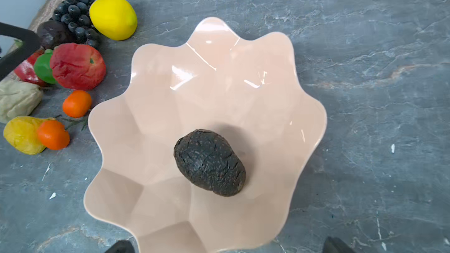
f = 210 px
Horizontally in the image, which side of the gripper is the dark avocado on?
left

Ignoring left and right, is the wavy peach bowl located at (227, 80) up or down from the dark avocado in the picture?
up

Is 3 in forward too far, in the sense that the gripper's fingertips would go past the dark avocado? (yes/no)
no

